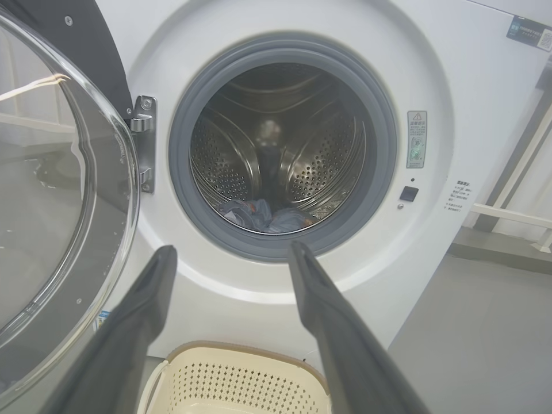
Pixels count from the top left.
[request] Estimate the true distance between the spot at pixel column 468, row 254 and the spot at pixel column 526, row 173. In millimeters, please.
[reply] 407 millimeters.
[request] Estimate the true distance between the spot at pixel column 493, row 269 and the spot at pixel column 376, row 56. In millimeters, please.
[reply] 1285 millimeters.
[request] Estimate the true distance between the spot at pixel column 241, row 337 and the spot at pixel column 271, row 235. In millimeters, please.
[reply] 206 millimeters.
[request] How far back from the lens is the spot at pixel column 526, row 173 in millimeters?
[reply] 1255 millimeters.
